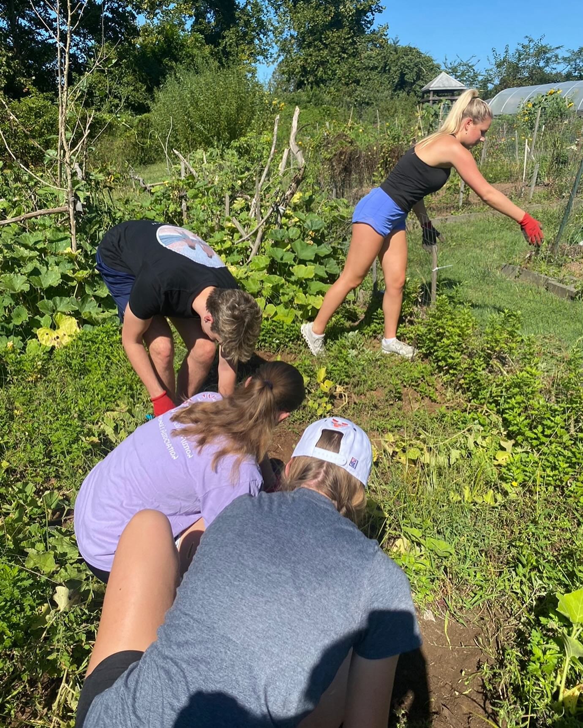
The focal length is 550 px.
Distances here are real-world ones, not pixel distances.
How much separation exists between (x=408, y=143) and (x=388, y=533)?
917 centimetres

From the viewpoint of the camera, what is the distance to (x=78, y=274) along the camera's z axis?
14.9 ft

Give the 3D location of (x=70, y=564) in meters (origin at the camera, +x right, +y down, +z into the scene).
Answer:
(-0.93, 0.85, 2.33)

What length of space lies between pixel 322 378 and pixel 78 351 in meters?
1.85

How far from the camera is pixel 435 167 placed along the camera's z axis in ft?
12.3

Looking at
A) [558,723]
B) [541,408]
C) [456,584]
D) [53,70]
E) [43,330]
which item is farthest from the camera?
[53,70]

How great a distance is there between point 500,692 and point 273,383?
1396 mm

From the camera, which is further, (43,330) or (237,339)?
(43,330)

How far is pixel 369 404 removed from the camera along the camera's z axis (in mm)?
3568

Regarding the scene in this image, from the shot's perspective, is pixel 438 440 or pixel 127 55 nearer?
pixel 438 440

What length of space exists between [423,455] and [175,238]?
1.76m

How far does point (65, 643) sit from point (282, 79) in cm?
3072

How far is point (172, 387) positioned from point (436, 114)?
12674mm

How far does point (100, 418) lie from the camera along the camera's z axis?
11.2 ft

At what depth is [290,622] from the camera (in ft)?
4.00

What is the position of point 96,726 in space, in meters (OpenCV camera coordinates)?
(-0.45, 0.83, 1.26)

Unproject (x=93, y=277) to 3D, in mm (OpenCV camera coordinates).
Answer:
(-1683, -740, 4676)

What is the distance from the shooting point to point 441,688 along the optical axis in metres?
2.07

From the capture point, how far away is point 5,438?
3.21 meters

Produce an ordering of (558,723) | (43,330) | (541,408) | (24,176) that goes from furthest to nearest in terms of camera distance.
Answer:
(24,176) → (43,330) → (541,408) → (558,723)

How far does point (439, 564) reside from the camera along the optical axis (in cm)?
246

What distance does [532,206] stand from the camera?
842 centimetres

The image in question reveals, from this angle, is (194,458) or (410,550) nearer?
(194,458)
